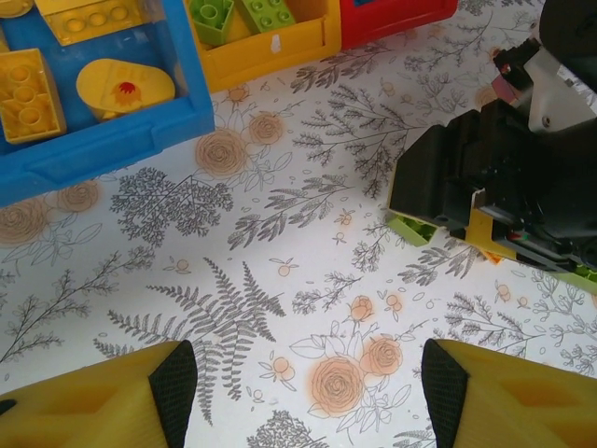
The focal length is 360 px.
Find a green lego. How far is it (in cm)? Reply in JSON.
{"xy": [264, 16], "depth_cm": 29.0}
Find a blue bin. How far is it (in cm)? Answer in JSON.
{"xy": [96, 148], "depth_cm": 21.6}
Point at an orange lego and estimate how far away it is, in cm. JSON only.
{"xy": [32, 116], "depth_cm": 24.1}
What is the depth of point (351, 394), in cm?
26.1
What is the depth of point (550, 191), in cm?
17.3
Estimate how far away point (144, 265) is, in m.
0.255
